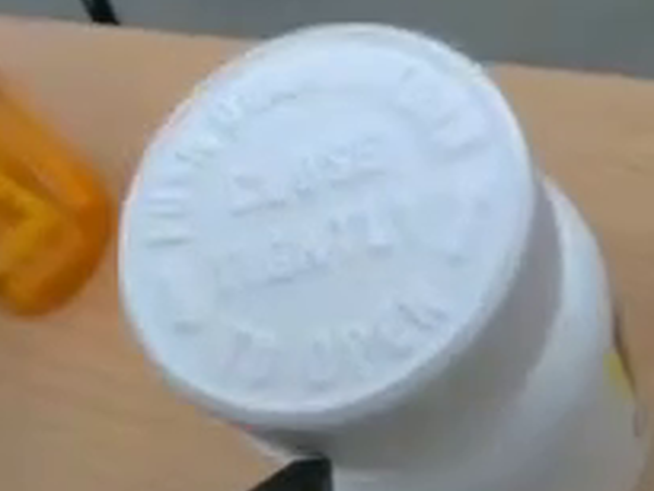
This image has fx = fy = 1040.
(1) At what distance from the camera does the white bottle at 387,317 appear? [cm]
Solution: The depth is 9.7 centimetres.
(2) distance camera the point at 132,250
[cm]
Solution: Roughly 10.8 centimetres.
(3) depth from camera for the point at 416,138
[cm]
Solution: 10.4 centimetres from the camera.
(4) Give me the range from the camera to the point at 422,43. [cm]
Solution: Somewhere near 10.8 centimetres.
